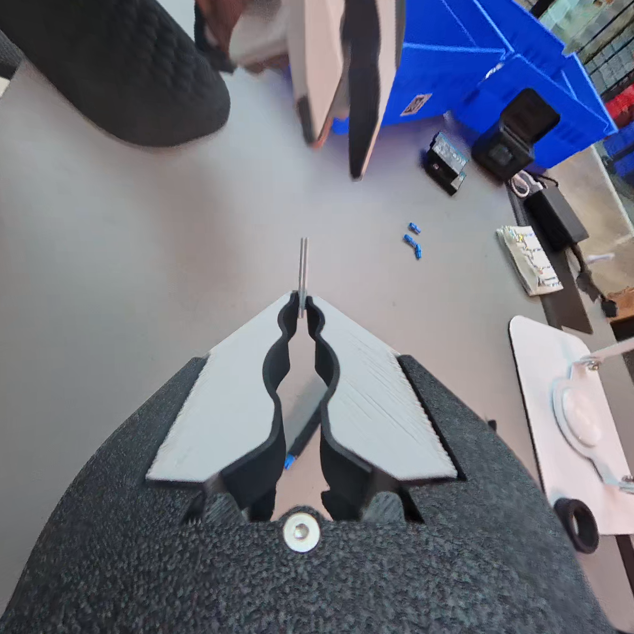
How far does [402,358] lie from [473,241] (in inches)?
15.16

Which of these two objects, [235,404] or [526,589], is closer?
[526,589]

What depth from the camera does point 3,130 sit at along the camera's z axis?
19.9 cm

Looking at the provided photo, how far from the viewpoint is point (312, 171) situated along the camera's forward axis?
12.80 inches

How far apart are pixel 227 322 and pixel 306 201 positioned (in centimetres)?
15.0

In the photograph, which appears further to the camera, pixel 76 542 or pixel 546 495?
pixel 546 495

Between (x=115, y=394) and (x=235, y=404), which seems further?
(x=115, y=394)

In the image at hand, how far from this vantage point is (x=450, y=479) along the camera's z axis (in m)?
0.064

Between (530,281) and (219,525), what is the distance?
1.600 feet

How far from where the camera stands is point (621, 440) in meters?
0.408

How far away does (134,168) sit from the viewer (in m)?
0.233

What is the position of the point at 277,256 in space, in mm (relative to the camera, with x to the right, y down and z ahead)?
(-34, -50, 265)

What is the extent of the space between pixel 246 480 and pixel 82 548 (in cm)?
2.9

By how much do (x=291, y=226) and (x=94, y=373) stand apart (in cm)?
18.8

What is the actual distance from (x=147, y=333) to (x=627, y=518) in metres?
0.508

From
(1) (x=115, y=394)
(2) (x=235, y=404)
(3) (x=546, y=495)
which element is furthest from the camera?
(3) (x=546, y=495)

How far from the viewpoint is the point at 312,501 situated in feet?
0.667

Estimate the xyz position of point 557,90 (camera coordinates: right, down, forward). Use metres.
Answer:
(0.354, -0.334, 0.496)

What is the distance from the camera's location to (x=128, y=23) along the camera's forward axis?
25.4cm

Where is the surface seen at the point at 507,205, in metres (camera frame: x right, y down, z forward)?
(0.291, -0.172, 0.507)

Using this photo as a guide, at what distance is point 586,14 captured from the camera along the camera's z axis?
4300 millimetres

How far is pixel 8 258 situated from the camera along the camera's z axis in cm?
17.4

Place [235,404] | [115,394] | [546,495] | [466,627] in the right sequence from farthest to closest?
[546,495] > [115,394] > [235,404] > [466,627]
